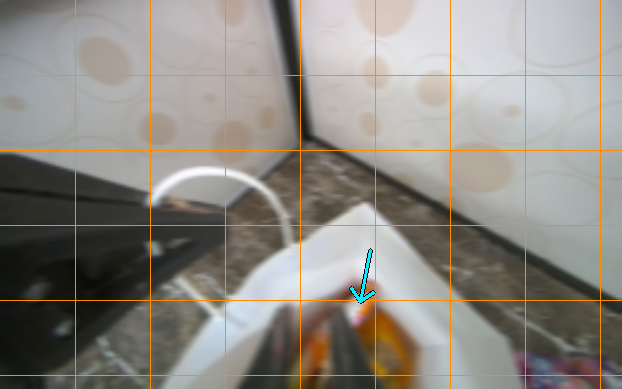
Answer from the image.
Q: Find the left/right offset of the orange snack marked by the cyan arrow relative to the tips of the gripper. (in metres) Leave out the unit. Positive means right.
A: 0.06
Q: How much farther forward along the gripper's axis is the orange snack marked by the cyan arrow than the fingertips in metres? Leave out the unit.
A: 0.12
